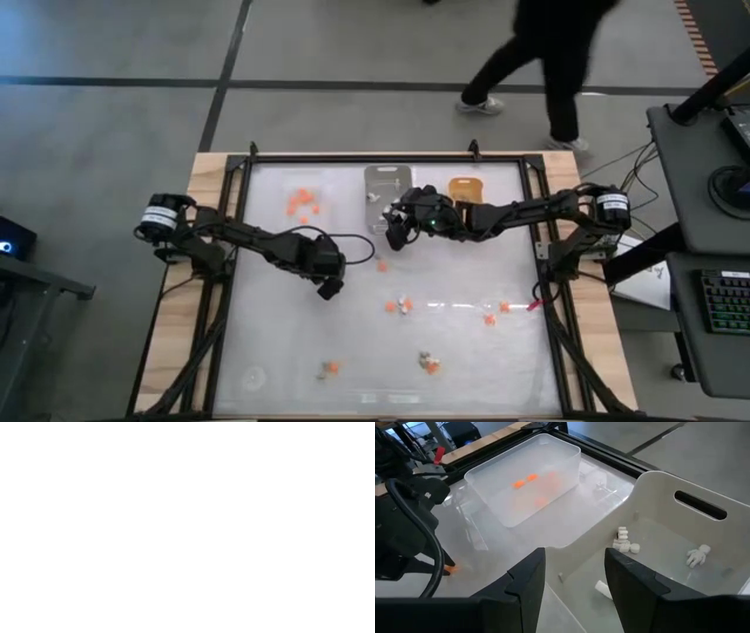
### would 20 centimetres of forward travel leave the gripper short of the grey tray @ (x=680, y=521)
[a] No
[b] Yes
[a] No

### What lateral correction lines the TCP up with the grey tray @ (x=680, y=521)?
[a] left 14.4 centimetres
[b] right 14.4 centimetres
[b] right 14.4 centimetres

